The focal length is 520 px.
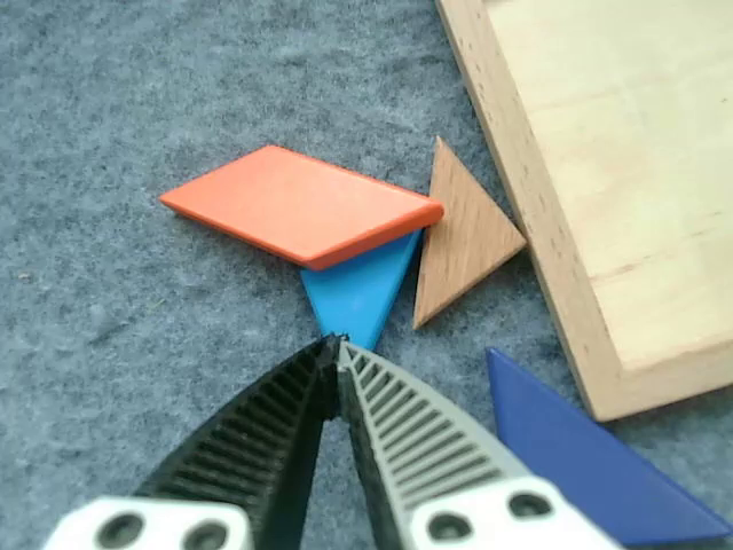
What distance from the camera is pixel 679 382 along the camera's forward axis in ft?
0.377

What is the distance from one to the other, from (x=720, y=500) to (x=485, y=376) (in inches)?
2.31

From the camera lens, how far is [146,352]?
14.0cm

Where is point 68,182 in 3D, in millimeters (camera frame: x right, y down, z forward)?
(-85, -26, 148)

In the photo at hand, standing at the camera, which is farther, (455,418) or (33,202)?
(33,202)

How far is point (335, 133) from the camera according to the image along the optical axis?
137 mm

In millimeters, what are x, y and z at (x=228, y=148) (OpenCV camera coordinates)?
(-37, -34, 141)

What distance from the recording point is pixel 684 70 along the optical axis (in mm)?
122

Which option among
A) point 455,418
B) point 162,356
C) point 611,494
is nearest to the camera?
point 455,418

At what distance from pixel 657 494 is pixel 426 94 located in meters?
0.106

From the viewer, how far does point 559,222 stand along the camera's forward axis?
0.389ft

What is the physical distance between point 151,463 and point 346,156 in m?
0.096

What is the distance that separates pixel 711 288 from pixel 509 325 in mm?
45

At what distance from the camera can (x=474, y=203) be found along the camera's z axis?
0.120 meters

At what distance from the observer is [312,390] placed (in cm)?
10.2

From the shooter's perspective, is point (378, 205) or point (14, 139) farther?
point (14, 139)

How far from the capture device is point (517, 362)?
12.6cm

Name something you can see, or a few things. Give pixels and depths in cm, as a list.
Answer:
- orange parallelogram (300,207): 12.1 cm
- dark blue triangle (573,470): 11.2 cm
- light blue triangle (361,288): 12.3 cm
- tray (540,228): 11.9 cm
- wood-coloured triangle (460,235): 12.0 cm
